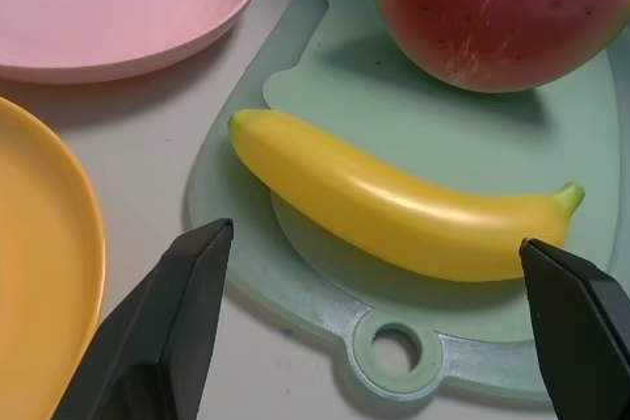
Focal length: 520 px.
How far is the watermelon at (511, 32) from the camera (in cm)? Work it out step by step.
Real size ≈ 12.1 cm
Opposite edges: (376, 2), (598, 52)
Apparent size = √((598 − 376)² + (52 − 2)²) = 228 px
Depth = focal length × real size ÷ apparent size = 520 × 12.1 ÷ 228 = 27.6 cm
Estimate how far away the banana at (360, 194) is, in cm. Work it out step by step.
Real size ≈ 13.9 cm
Opposite edges: (247, 167), (562, 244)
Apparent size = √((562 − 247)² + (244 − 167)²) = 324 px
Depth = focal length × real size ÷ apparent size = 520 × 13.9 ÷ 324 = 22.3 cm
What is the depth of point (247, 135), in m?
0.22
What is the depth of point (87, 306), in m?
0.18
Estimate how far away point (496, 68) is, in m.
0.28
